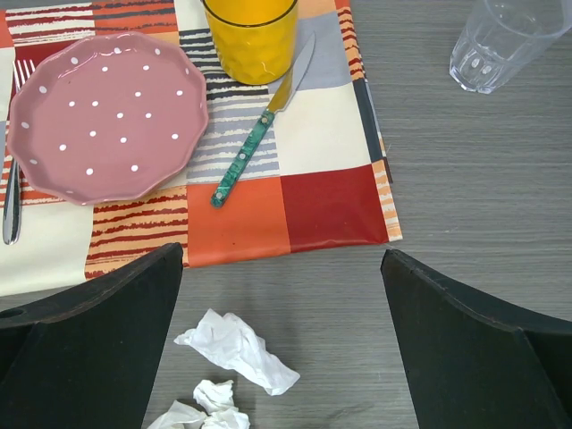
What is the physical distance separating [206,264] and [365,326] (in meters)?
0.15

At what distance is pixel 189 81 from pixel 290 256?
0.21m

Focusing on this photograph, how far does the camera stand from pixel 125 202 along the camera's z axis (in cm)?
33.7

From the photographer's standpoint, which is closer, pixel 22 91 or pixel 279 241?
pixel 279 241

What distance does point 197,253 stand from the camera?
31.4 centimetres

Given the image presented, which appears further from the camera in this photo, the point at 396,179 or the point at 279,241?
the point at 396,179

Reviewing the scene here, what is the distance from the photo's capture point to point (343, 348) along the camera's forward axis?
0.986 feet

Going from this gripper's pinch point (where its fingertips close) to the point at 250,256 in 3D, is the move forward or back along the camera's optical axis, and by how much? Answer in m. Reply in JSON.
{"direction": "forward", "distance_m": 0.167}

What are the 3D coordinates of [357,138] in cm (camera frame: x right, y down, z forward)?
(7.1, -7.6, 35.4)

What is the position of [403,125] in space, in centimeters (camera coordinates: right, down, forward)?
(12.2, -9.3, 36.7)

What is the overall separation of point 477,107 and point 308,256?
0.25 metres

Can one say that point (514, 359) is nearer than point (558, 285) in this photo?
Yes

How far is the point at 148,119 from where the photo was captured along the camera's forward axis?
0.35m

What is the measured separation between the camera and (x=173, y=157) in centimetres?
34.0

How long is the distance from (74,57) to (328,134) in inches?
11.08

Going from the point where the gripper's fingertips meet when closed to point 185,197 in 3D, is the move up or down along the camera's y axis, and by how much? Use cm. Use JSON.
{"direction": "up", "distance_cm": 3.3}

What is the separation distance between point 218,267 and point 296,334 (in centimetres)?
9.2

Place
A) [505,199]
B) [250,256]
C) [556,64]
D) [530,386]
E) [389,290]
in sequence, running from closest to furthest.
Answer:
[530,386] → [389,290] → [250,256] → [505,199] → [556,64]

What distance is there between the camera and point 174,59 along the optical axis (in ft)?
1.21

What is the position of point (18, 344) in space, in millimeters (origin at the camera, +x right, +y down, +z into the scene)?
(-47, 23, 61)

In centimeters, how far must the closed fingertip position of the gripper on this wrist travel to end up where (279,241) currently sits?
17.1

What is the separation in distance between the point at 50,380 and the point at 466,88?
17.01 inches

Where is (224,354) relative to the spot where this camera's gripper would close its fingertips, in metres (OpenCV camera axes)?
(-0.045, 0.089, 0.116)

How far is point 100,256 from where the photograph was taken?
1.026 feet

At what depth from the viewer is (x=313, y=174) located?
34.5 cm

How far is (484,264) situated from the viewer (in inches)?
12.75

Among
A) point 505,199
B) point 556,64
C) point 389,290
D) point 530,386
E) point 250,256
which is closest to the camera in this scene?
point 530,386
